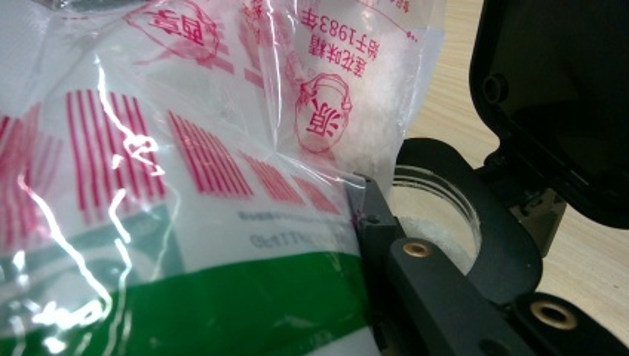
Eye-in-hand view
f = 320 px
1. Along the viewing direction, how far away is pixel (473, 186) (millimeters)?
Its depth is about 111 millimeters.
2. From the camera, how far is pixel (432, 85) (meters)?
About 0.286 meters.
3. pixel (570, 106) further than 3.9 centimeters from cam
yes
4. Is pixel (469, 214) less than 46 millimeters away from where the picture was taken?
no
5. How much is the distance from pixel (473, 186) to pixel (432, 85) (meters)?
0.201 meters or so.
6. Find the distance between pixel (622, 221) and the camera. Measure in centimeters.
I'd estimate 7.9 centimeters.
